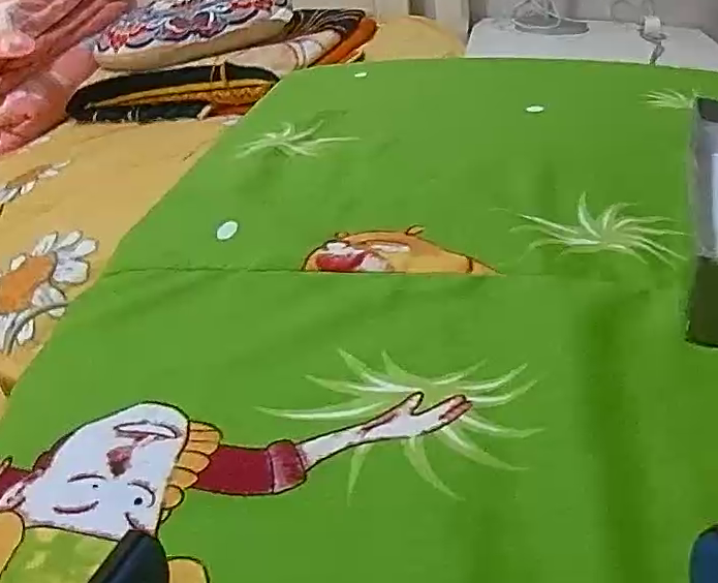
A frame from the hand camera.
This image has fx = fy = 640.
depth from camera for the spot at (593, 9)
The spot at (593, 9) lies at roughly 49.9in from the camera.
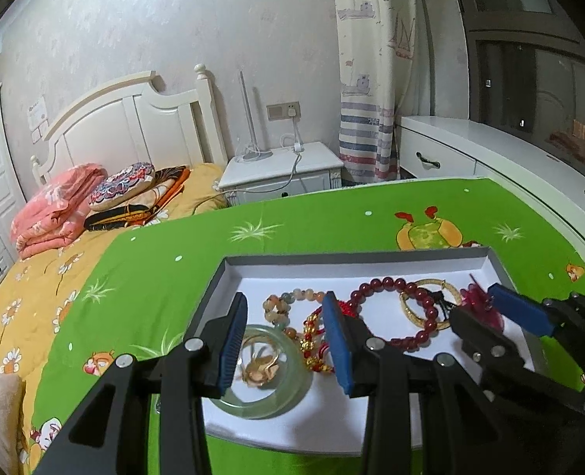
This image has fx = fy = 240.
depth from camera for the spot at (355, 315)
The spot at (355, 315) lies at roughly 7.2in from the camera.
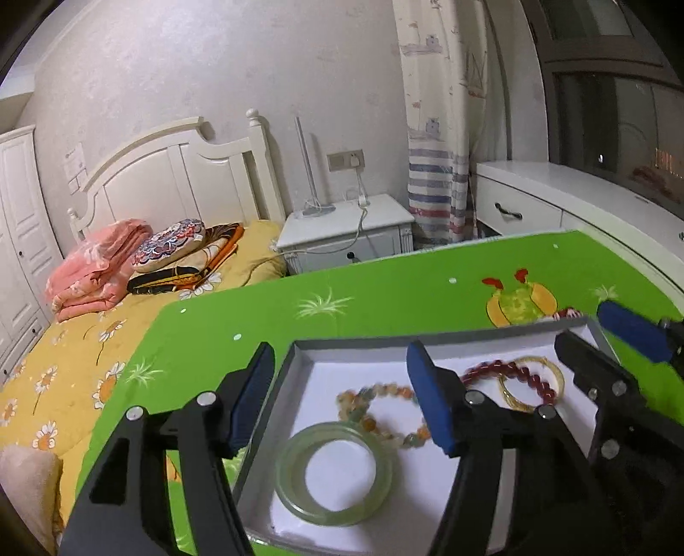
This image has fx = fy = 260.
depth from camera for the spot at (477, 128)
The spot at (477, 128) lies at roughly 25.8in from the camera.
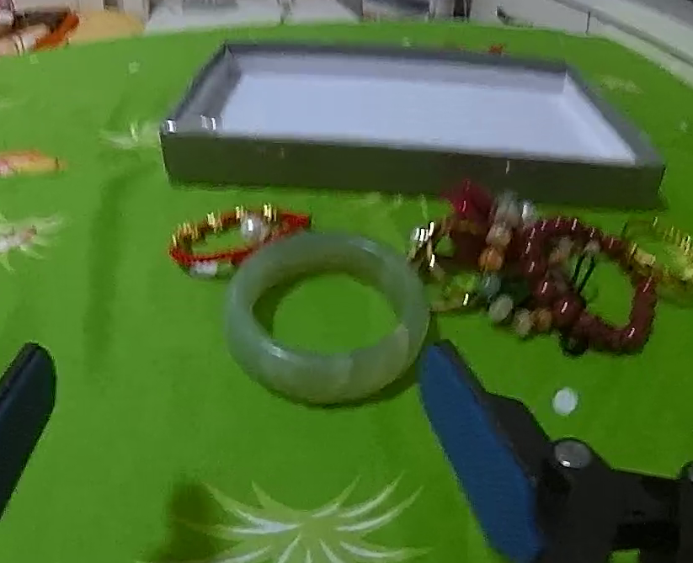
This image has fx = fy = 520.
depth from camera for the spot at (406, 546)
The spot at (406, 546) lies at roughly 5.7in from the camera.
